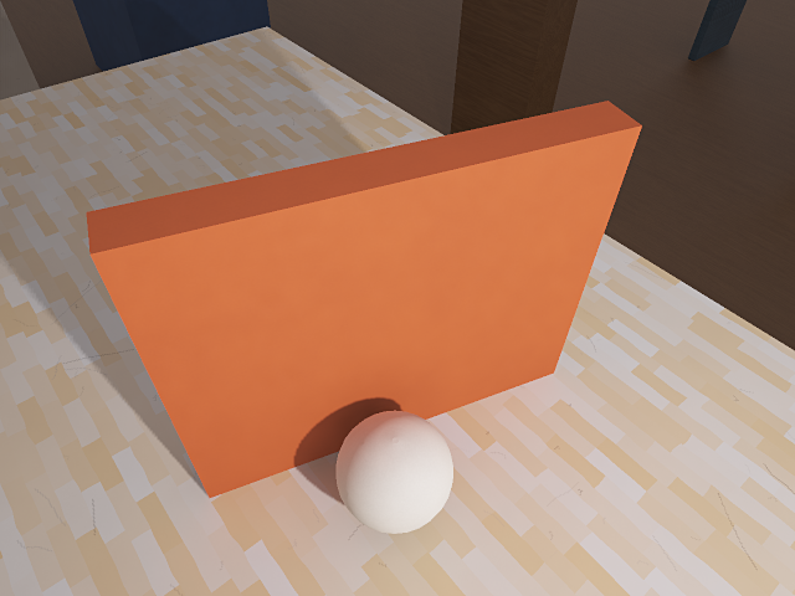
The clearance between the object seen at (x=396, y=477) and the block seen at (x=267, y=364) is 0.7 cm.
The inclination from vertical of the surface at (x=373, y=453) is 67 deg.
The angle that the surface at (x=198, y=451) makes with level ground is 90 deg.
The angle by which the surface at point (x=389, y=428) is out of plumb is 75 deg.
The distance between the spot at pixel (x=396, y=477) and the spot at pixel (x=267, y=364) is 7.5 cm.
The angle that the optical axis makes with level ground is 46 deg.
